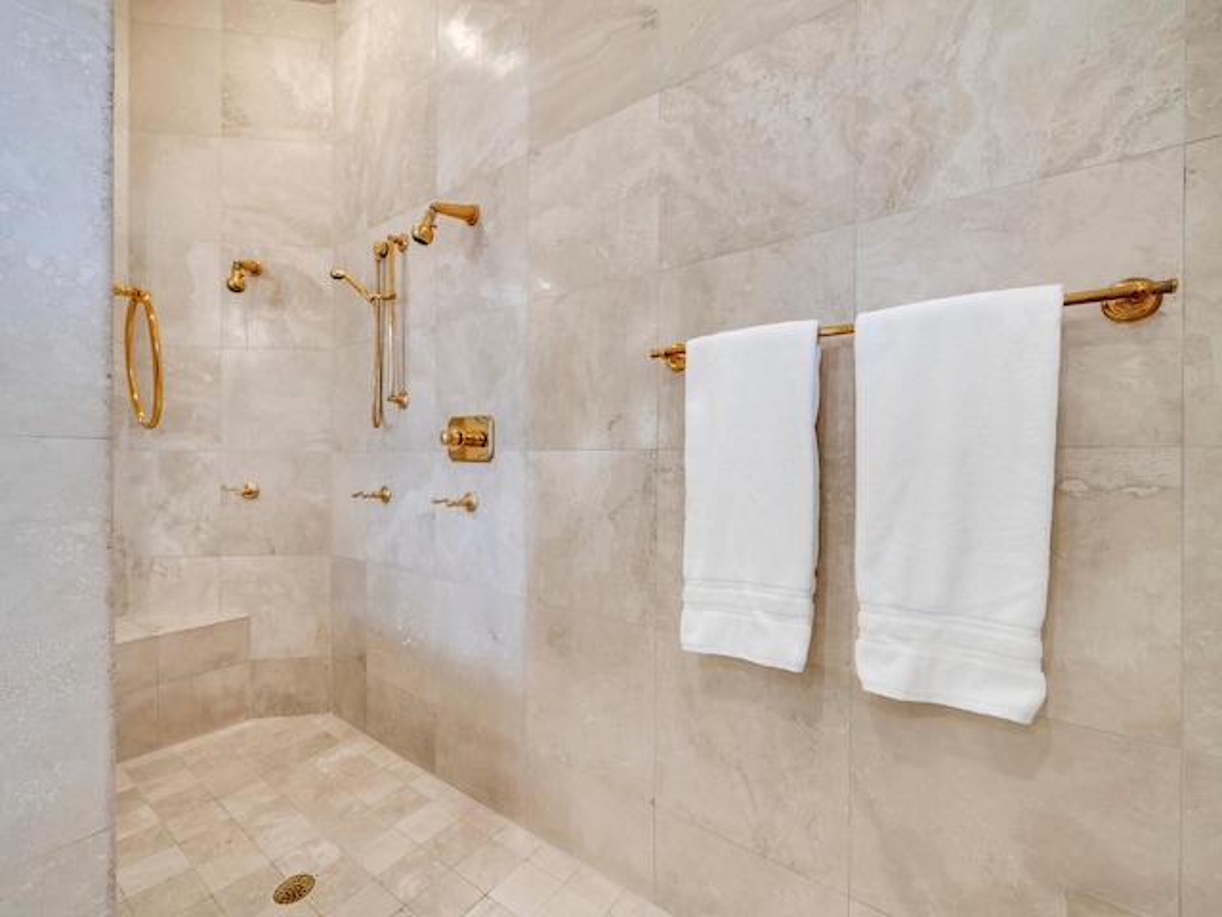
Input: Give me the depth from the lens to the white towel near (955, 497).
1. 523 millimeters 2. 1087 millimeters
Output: 2. 1087 millimeters
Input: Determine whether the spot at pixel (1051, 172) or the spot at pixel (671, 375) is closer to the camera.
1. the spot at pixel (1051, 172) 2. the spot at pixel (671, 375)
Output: 1. the spot at pixel (1051, 172)
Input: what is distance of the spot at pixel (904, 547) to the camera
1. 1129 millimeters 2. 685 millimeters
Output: 1. 1129 millimeters
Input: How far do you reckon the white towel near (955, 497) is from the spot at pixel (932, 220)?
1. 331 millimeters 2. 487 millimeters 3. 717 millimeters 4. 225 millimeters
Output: 2. 487 millimeters
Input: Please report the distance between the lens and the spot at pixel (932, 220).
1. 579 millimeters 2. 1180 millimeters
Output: 2. 1180 millimeters
